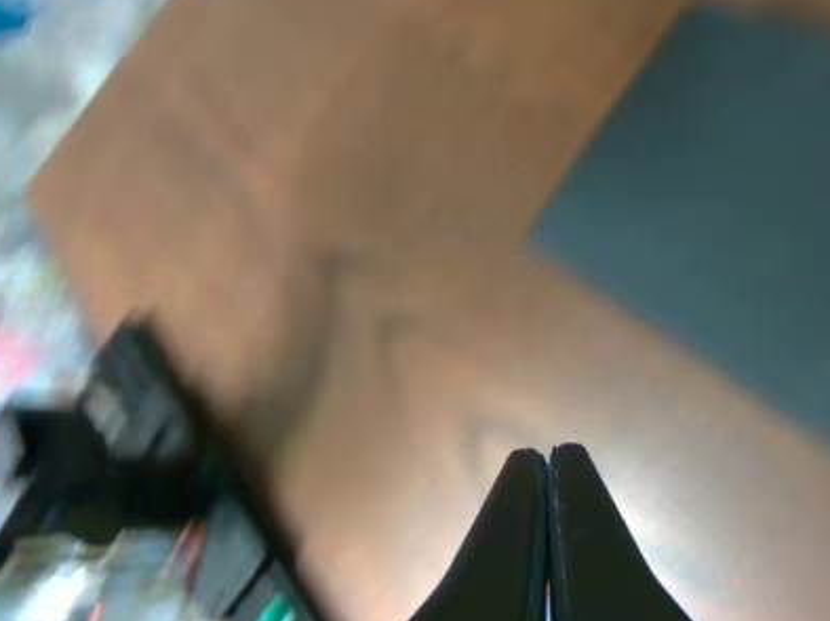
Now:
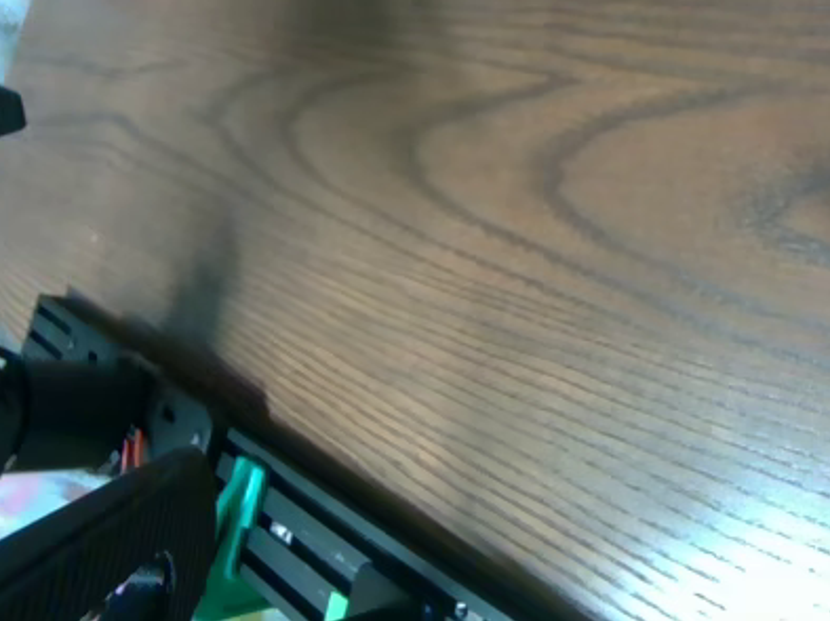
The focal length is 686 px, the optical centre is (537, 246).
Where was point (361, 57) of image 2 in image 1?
[464, 323]
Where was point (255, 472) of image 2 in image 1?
[287, 616]
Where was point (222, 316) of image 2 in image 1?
[284, 448]
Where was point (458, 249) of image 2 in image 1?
hidden
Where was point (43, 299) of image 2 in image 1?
[124, 328]
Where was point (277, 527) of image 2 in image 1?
out of view
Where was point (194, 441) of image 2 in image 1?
[245, 563]
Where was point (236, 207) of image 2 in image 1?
[323, 364]
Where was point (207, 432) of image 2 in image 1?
[256, 563]
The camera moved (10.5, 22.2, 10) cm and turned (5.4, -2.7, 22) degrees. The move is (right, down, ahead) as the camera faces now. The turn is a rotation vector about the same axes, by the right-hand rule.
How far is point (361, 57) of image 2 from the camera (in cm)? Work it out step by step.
In image 1: (464, 323)
Lens distortion: small
Corrected for the turn = (464, 323) rotated by (-5.4, 2.7, -22) degrees = (542, 404)
Parallax in y = 404 - 57 = 347 px
Pixels from centre = 404 - 246 = 158 px
Depth = (focal length * move down - pixels from centre * move ahead) / parallax = (686 * 22.2 - 158 * 10) / 347 = (15229.2 - 1580) / 347 = 13649.2 / 347 = 39.3 cm
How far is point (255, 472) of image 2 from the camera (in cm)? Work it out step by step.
In image 1: (287, 616)
Lens distortion: small
Corrected for the turn = (287, 616) rotated by (-5.4, 2.7, -22) degrees = (484, 764)
Parallax in y = 764 - 472 = 292 px
Pixels from centre = 764 - 246 = 518 px
Depth = (focal length * move down - pixels from centre * move ahead) / parallax = (686 * 22.2 - 518 * 10) / 292 = (15229.2 - 5180) / 292 = 10049.2 / 292 = 34.4 cm
